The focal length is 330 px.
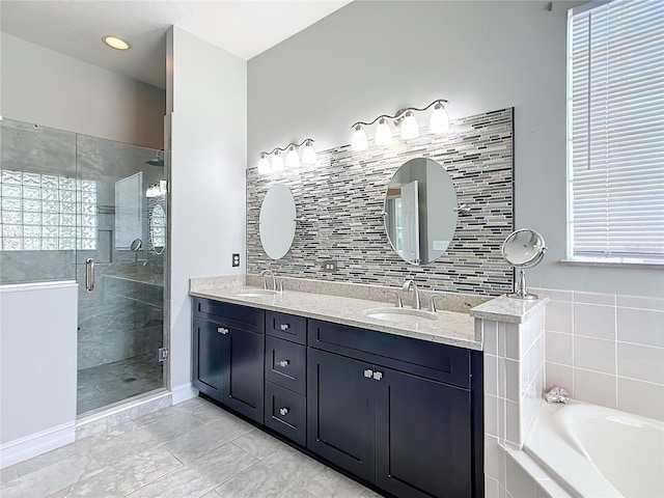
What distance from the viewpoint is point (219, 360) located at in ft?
8.27

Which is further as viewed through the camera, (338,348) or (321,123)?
(321,123)

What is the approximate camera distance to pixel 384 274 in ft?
7.37

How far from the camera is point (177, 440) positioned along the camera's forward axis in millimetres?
2129

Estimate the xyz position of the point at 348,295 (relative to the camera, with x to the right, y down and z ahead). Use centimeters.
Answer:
(12, 34, 243)

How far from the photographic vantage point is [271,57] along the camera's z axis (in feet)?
9.82

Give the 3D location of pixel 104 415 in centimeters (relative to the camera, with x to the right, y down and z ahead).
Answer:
(-158, 116, 228)

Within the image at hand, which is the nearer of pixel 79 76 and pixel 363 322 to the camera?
pixel 363 322

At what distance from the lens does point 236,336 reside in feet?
7.79

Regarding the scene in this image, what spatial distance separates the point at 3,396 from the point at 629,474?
3.12 meters

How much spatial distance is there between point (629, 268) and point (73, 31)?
161 inches

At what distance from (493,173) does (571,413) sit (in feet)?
3.87

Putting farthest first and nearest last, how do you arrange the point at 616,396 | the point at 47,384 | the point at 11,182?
the point at 11,182 → the point at 47,384 → the point at 616,396

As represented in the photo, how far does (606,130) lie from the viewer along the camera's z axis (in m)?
1.49

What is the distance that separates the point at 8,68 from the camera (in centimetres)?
273

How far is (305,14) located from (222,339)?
102 inches

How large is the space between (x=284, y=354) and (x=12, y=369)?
1.59 meters

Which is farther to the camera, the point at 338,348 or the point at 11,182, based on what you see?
the point at 11,182

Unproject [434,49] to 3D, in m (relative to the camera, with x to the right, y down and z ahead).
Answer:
(0.62, -1.22, 2.00)

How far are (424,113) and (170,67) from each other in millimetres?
2108

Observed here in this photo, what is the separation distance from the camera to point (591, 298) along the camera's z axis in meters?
1.50

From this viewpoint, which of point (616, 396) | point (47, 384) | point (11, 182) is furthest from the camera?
point (11, 182)

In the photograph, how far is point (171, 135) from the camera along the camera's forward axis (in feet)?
8.70
